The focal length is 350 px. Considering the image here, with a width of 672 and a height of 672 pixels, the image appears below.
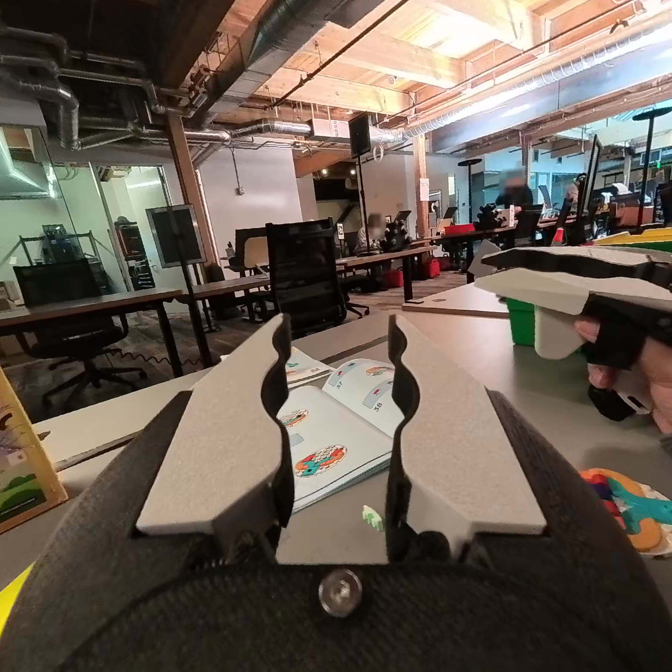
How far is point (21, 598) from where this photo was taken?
0.052m

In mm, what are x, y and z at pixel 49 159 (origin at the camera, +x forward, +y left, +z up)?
(4663, 3616, 2204)

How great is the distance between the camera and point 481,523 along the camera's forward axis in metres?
0.061

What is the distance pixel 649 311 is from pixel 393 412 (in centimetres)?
19.4

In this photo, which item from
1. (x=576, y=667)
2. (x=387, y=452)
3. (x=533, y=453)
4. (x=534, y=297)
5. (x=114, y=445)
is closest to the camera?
(x=576, y=667)

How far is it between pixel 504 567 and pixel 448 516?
1.1 centimetres

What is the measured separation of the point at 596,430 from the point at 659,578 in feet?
0.444

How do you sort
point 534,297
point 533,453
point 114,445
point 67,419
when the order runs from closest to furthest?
point 533,453, point 534,297, point 114,445, point 67,419

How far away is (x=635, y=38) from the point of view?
4246 millimetres

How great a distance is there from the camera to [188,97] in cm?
463.6

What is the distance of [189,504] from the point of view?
6.5cm

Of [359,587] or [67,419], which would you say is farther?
[67,419]

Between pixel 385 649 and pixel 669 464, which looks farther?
pixel 669 464

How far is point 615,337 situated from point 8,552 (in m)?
0.411

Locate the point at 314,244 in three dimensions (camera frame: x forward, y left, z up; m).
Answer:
(2.194, 0.129, 0.553)

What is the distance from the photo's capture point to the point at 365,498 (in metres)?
0.233

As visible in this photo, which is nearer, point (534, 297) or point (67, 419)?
point (534, 297)

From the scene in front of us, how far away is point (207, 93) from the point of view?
4246mm

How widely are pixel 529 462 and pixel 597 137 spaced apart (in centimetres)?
199.5

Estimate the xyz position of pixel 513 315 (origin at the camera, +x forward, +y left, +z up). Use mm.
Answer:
(468, -241, 25)

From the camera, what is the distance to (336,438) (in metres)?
0.302

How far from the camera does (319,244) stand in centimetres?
221.0

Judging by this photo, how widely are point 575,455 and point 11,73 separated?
212.79 inches
